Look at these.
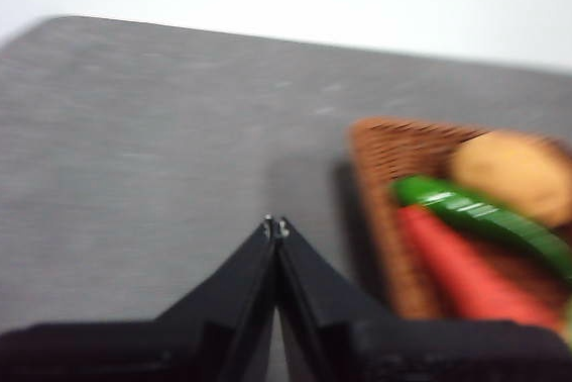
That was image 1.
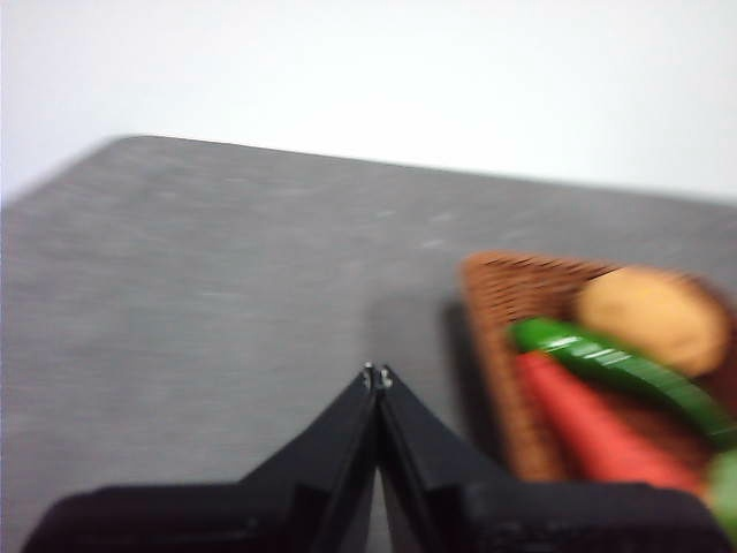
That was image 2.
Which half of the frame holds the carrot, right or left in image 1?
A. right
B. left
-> A
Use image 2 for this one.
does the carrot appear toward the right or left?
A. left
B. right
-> B
